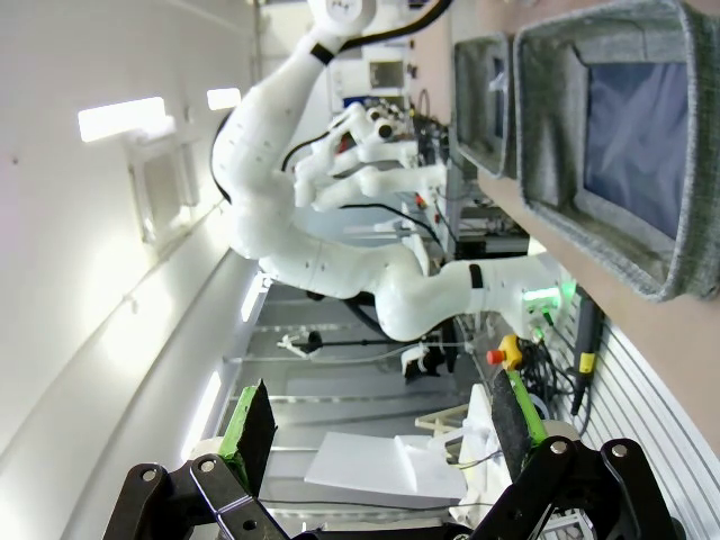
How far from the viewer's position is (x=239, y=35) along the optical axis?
4485 millimetres

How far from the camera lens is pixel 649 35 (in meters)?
0.253

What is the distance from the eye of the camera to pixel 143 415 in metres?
2.285

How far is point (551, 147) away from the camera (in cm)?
44.7

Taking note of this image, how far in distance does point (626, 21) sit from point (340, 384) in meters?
4.007

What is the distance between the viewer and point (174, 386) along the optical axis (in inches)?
108.45

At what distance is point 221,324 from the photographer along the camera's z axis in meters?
3.810

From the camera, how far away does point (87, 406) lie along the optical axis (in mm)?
1748

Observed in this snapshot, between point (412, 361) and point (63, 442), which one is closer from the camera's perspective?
point (63, 442)

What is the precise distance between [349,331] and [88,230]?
123.70 inches

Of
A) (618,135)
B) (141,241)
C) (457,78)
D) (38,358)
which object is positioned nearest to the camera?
(618,135)

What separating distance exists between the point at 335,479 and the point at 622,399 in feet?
2.103

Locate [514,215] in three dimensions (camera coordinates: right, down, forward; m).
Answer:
(0.287, -0.120, 0.711)

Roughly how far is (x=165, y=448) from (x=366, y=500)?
1510 millimetres

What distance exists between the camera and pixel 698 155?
0.182 m

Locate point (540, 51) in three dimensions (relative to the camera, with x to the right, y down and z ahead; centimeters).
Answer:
(21.5, -27.1, 39.8)

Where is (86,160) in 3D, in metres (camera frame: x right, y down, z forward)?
(-1.493, -0.665, 1.852)

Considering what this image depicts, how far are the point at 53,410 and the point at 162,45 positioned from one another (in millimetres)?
2723

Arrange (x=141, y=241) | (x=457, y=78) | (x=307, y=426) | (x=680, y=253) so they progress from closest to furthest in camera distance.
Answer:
(x=680, y=253), (x=457, y=78), (x=141, y=241), (x=307, y=426)

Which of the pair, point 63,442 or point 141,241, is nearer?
point 63,442

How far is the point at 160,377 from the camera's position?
2569 mm

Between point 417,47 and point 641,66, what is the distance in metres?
2.126
